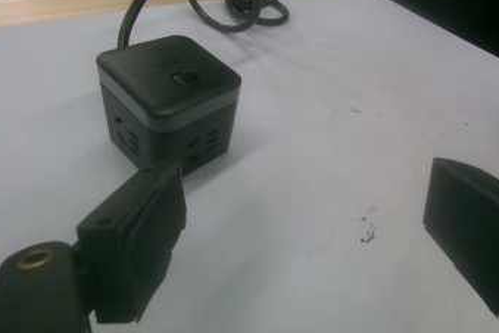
The black cube power strip at pixel column 171, row 86 less wide than 4 centimetres?
nope
